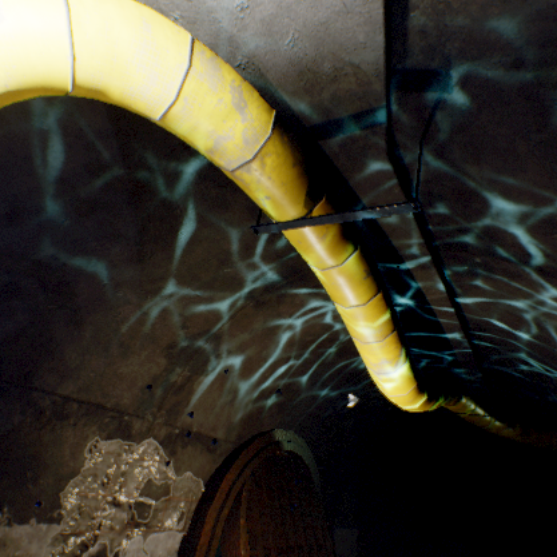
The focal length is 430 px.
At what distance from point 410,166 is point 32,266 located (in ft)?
8.72

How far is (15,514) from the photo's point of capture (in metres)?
3.05

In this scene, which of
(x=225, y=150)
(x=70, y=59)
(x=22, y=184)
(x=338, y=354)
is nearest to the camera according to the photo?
(x=70, y=59)

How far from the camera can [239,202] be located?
10.6 feet

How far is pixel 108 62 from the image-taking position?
176 centimetres

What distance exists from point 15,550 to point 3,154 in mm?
2830

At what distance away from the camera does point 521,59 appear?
71.2 inches

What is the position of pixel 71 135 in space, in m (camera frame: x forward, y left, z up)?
(2.72, 1.27, 0.86)

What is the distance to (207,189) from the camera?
3100 mm

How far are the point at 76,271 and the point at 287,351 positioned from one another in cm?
263

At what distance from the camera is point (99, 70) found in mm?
1759

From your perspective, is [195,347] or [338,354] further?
[338,354]

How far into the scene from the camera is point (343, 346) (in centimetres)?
543

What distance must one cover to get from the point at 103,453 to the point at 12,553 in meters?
0.93

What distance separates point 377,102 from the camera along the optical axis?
2191mm

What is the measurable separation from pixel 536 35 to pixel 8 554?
4390 mm

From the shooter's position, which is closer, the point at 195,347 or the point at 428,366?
the point at 195,347

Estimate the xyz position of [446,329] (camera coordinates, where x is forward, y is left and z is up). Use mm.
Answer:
(4566, -1809, -570)

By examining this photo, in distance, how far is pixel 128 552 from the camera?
385 cm

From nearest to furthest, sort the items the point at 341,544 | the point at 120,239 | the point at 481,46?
the point at 481,46 < the point at 120,239 < the point at 341,544

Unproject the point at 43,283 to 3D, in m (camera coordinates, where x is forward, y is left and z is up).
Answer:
(3.14, 1.72, -0.06)

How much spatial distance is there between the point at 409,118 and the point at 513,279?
1709mm

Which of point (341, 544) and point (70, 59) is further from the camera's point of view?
point (341, 544)
